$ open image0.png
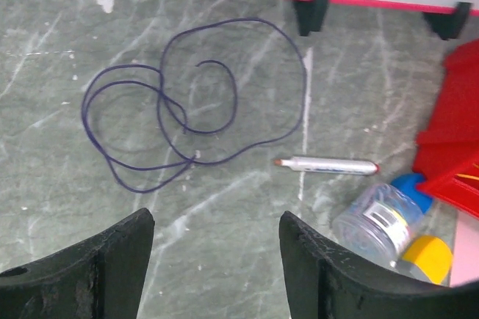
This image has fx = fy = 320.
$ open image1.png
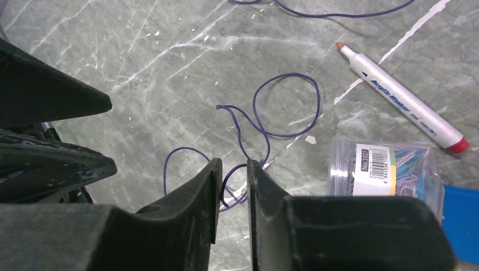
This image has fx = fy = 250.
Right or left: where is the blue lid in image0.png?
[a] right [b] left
a
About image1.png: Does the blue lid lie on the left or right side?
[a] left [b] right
b
